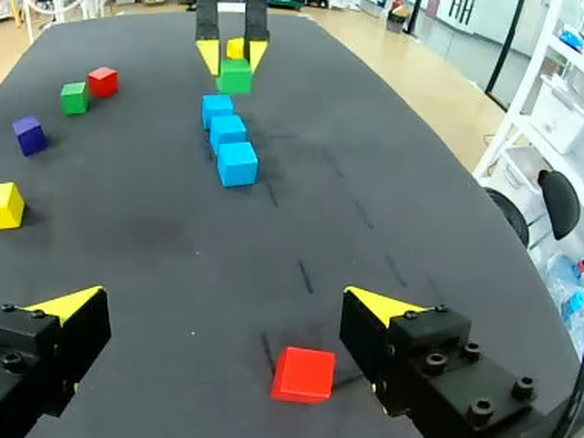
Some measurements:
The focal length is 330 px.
* **3D dist pixel [269, 336] to pixel [462, 241]:** 0.232 m
* **pixel [314, 37] camera distance:** 0.639 m
* **farther object (pixel [359, 320] | pixel [370, 32]):** Pixel [370, 32]
